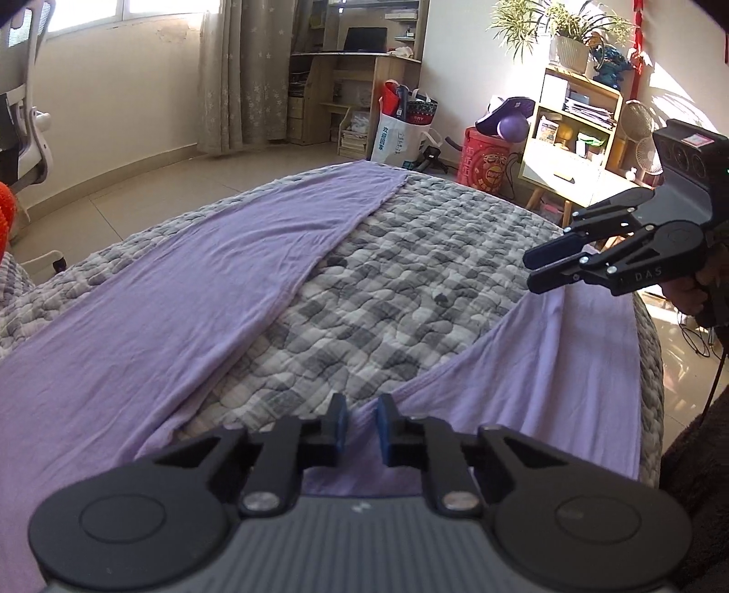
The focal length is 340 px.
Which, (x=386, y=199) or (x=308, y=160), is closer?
(x=386, y=199)

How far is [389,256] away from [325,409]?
6.17 inches

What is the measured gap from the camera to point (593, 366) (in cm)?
19.8

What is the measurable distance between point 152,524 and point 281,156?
88.00 inches

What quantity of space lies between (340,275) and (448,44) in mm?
2034

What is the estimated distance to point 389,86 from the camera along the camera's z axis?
158.5cm

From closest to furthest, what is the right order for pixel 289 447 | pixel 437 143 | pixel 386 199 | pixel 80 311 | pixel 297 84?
1. pixel 289 447
2. pixel 80 311
3. pixel 386 199
4. pixel 437 143
5. pixel 297 84

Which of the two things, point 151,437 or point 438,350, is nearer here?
point 151,437

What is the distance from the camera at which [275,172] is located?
1686 millimetres

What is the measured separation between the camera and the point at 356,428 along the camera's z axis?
15.4 centimetres

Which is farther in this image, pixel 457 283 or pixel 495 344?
pixel 457 283

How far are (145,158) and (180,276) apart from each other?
6.777ft

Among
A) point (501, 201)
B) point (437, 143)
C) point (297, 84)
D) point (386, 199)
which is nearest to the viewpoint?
point (386, 199)

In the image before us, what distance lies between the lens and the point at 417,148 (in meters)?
1.74

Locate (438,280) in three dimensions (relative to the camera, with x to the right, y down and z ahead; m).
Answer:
(0.060, -0.032, 0.259)

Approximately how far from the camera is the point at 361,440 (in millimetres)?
149

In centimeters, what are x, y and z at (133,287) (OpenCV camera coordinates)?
(-17.9, -2.7, 22.5)

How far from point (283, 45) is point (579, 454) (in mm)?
2549

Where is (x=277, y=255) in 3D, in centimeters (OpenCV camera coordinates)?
(-6.7, -5.3, 26.8)

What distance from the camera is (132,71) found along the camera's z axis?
1.24 metres

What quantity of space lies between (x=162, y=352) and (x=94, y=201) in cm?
187.9

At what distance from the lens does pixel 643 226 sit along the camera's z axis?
0.586 ft

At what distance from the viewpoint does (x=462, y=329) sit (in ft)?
0.72
